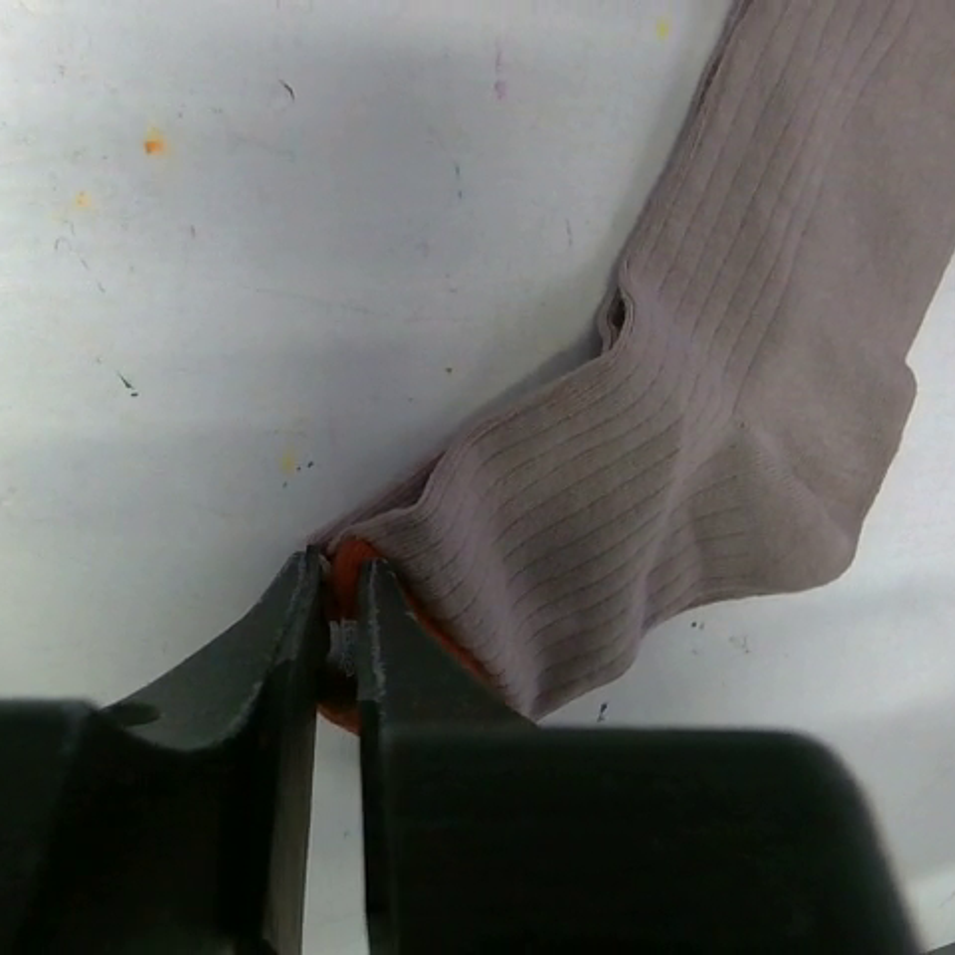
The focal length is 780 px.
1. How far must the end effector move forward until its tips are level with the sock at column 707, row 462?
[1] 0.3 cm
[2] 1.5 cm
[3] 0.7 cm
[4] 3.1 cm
4
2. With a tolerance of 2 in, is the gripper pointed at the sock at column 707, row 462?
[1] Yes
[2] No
2
